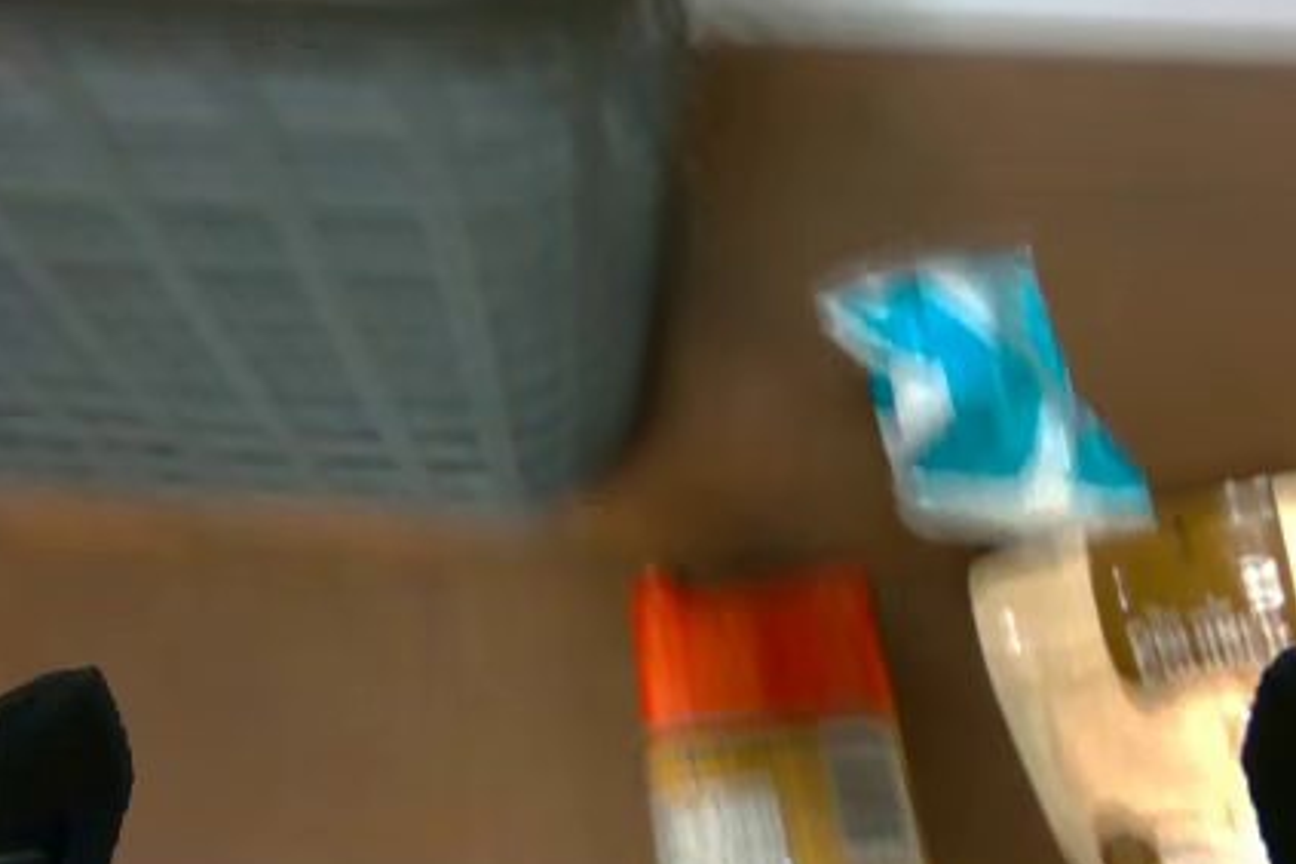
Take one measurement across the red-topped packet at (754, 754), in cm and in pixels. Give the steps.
Real size ≈ 8.1 cm
Endpoints: (651, 766), (897, 739)
Apparent size = √((897 - 651)² + (766 - 739)²) = 247 px
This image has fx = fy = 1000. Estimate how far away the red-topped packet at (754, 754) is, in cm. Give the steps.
Depth = focal length × real size / apparent size = 1000 × 8.1 / 247 = 32.8 cm
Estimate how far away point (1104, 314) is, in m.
0.47
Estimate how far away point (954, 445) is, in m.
0.36
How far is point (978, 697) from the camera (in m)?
0.36
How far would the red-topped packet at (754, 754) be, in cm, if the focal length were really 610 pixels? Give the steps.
Depth = focal length × real size / apparent size = 610 × 8.1 / 247 = 20.0 cm
